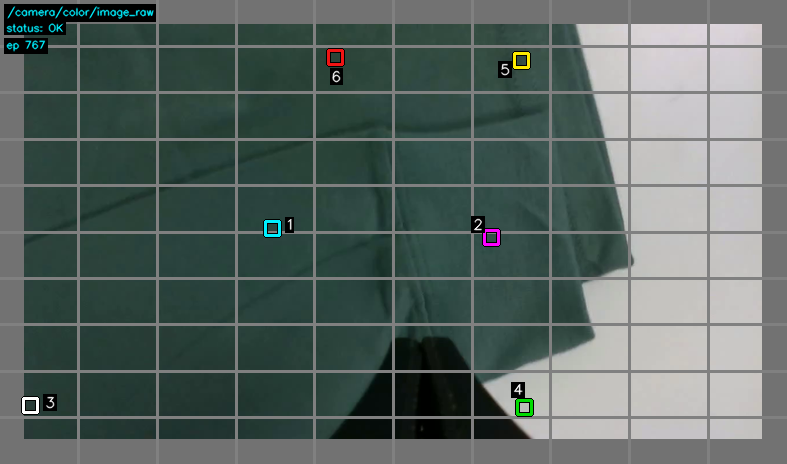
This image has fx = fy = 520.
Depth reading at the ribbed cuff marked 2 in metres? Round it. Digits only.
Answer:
0.19
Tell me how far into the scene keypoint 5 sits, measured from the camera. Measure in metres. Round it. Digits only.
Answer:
0.18
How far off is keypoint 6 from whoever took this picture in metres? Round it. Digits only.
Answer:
0.18
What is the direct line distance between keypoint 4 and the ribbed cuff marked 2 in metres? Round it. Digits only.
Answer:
0.07
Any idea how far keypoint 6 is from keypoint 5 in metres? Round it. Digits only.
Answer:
0.06
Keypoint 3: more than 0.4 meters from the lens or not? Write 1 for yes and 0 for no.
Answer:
0
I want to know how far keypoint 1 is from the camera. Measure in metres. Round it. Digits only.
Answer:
0.19
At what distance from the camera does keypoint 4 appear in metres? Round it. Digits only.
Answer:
0.21
